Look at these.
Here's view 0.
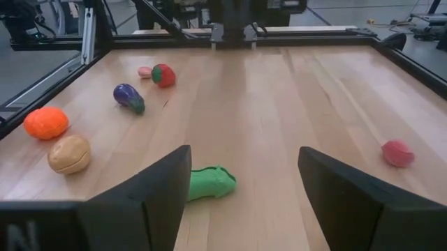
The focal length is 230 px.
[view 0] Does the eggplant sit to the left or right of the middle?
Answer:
left
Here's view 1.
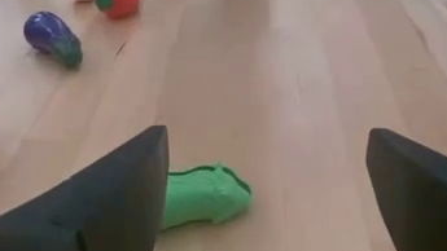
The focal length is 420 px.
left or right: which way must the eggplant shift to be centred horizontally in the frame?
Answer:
right
